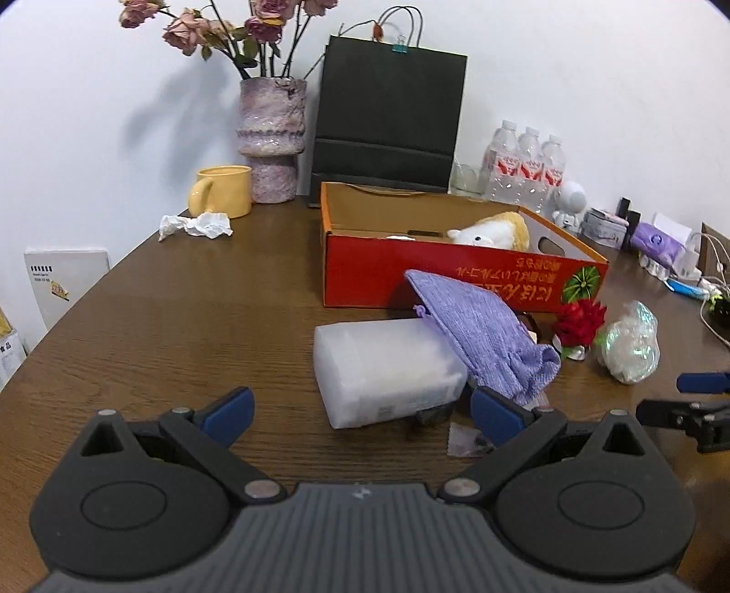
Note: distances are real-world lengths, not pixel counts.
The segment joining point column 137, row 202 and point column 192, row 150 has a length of 20.3 centimeters.
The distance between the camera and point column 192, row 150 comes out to 63.7 centimeters.
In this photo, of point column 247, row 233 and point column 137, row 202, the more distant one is point column 137, row 202.
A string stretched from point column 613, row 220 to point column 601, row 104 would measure 30.9 centimeters.
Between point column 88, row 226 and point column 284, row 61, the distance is 66.9 centimeters.
